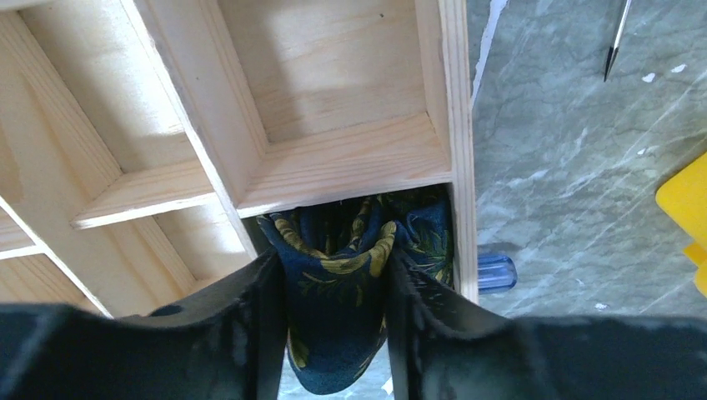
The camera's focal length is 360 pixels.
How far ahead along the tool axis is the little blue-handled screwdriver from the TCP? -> approx. 5.7 cm
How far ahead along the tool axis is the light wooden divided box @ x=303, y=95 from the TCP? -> approx. 5.1 cm
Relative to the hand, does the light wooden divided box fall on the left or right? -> left
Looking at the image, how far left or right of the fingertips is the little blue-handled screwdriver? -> right 10.6 cm
